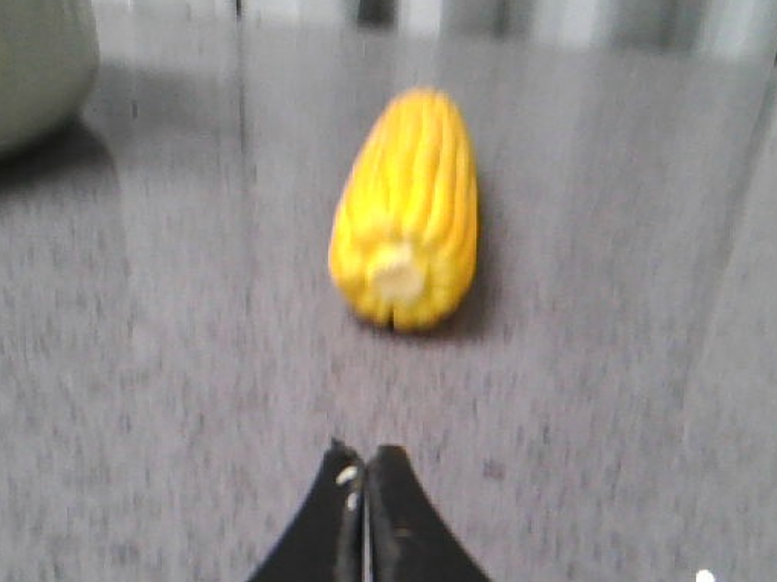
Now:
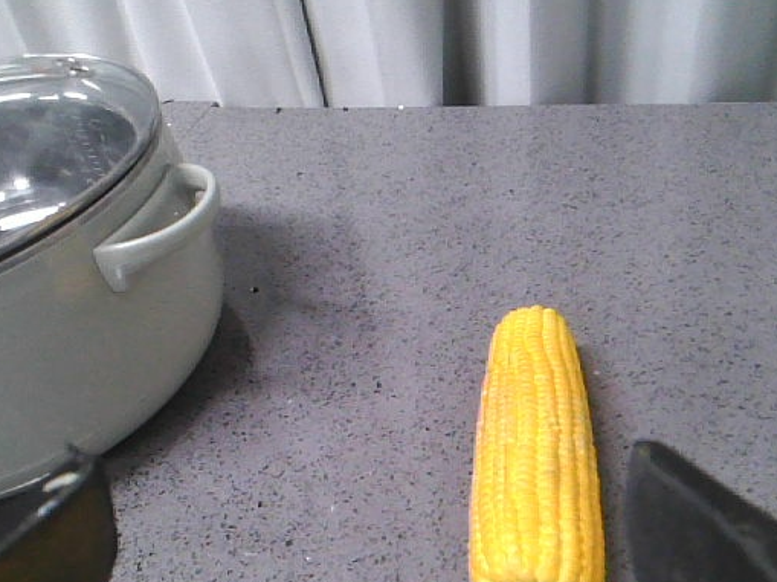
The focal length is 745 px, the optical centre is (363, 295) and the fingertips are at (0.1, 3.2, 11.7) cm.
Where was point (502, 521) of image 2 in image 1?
[372, 194]
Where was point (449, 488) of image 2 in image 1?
[318, 240]
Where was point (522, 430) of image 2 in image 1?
[403, 141]
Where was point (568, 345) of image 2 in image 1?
[459, 117]
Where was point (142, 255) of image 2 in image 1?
out of view
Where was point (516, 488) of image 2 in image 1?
[391, 170]
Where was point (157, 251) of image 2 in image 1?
out of view
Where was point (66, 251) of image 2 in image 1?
out of view
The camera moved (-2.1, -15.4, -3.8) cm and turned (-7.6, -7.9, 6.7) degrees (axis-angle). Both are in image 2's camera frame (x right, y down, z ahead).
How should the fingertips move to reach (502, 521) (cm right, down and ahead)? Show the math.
In image 1: (372, 194)
Lens distortion: small
Without the rotation = (372, 194) rotated by (7.6, 7.9, -6.7) degrees = (459, 83)
Shift in y = 83 − 521 = -438 px
Pixels from centre = 83 − 295 = -212 px
Depth = (focal length × move down − pixels from centre × move ahead) / shift = (745 × (-15.4) − (-212) × (-3.8)) / (-438) = (-11473 − 805.6) / (-438) = -12278.6 / (-438) = 28.0 cm
Right of the camera = (x − centre x) × depth / focal length = (502 − 363) × 28.0 / 745 = 5.2 cm
Down from the camera = (y − centre y) × depth / focal length = (521 − 295) × 28.0 / 745 = 8.5 cm
Offset = (right, down, depth) − fingertips = (5.2, 8.5, 28.0) − (0.1, 3.2, 11.7) = (5.1, 5.3, 16.3) cm
Between the fingers? no
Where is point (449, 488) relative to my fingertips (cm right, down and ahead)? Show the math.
In image 1: (318, 240)
Lens distortion: small
Without the rotation = (318, 240) rotated by (7.6, 7.9, -6.7) degrees = (409, 139)
Shift in y = 139 − 488 = -349 px
Pixels from centre = 139 − 295 = -156 px
Depth = (focal length × move down − pixels from centre × move ahead) / shift = (745 × (-15.4) − (-156) × (-3.8)) / (-349) = (-11473 − 592.8) / (-349) = -12065.8 / (-349) = 34.6 cm
Right of the camera = (x − centre x) × depth / focal length = (449 − 363) × 34.6 / 745 = 4.0 cm
Down from the camera = (y − centre y) × depth / focal length = (488 − 295) × 34.6 / 745 = 9.0 cm
Offset = (right, down, depth) − fingertips = (4.0, 9.0, 34.6) − (0.1, 3.2, 11.7) = (3.9, 5.8, 22.9) cm
Between the fingers? no
